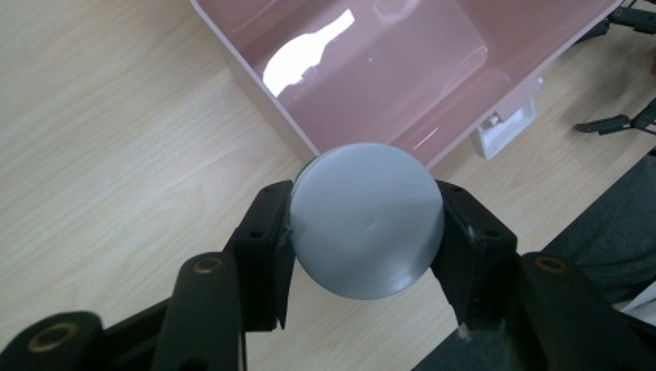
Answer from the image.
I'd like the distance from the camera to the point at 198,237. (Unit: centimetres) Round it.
28
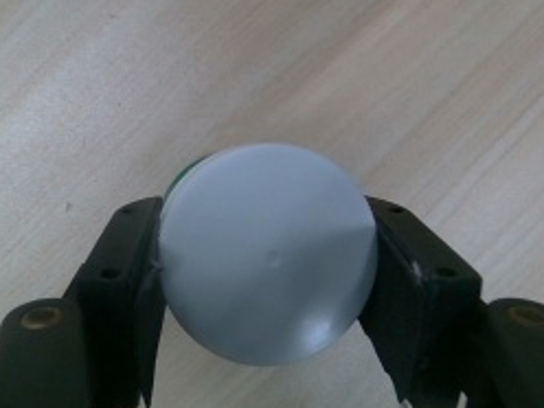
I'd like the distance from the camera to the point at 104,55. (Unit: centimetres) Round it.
13
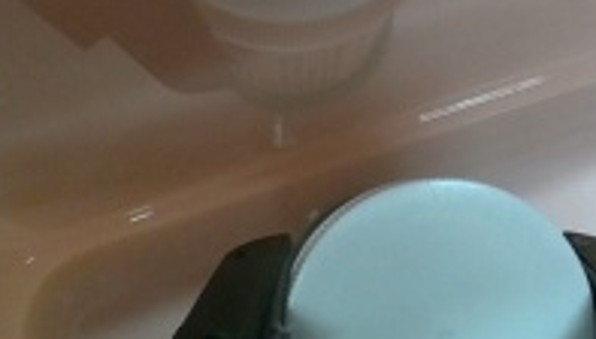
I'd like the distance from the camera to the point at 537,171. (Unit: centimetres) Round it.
14
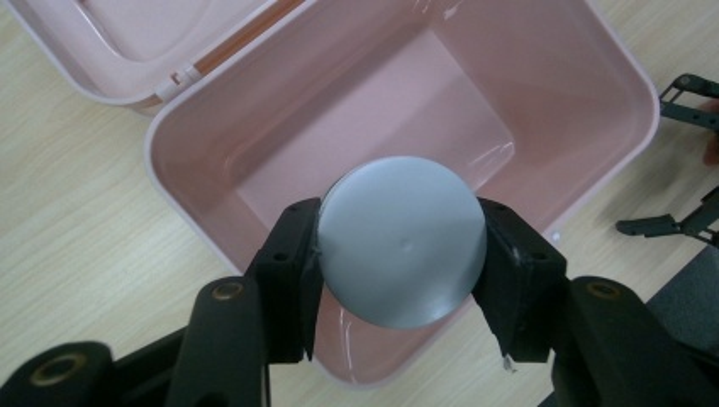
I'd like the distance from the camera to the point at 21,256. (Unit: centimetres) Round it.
26
